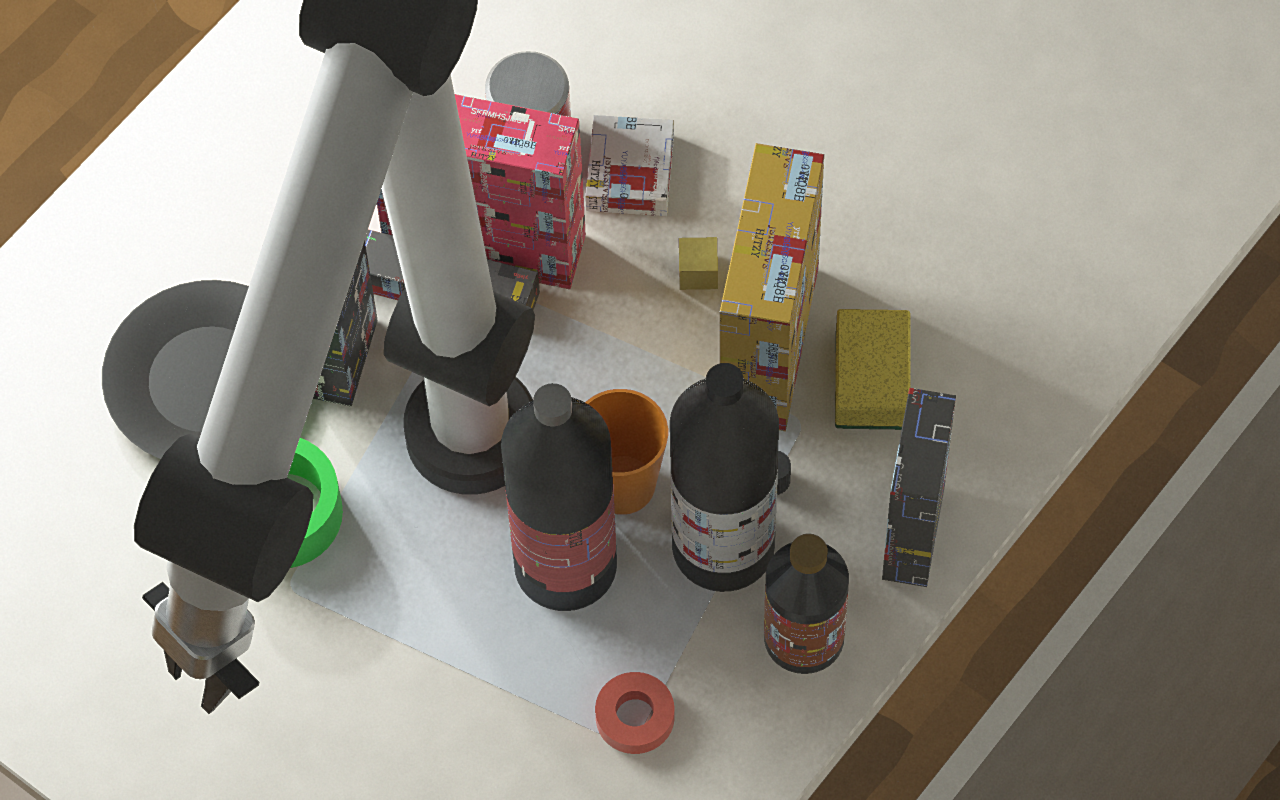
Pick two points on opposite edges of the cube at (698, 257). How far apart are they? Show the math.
Physical size ≈ 4.5 cm
Edges: (698, 237), (698, 288)
Size in pixels = 288 − 237 = 51 px
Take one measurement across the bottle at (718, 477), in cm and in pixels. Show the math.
Physical size ≈ 8.6 cm
Edges: (671, 477), (777, 477)
Size in pixels = 777 − 671 = 106 px
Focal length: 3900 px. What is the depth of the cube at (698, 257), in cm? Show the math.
Distance = focal length × physical size / size in pixels = 3900 × 4.5 / 51 = 344.1 cm
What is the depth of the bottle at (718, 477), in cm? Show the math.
Distance = focal length × physical size / size in pixels = 3900 × 8.6 / 106 = 316.4 cm
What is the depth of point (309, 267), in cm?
269.0
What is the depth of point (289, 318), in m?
2.69
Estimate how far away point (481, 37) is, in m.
3.57
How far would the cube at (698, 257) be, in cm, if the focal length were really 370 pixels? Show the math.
Distance = focal length × physical size / size in pixels = 370 × 4.5 / 51 = 32.6 cm
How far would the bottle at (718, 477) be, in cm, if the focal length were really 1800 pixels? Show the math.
Distance = focal length × physical size / size in pixels = 1800 × 8.6 / 106 = 146.0 cm
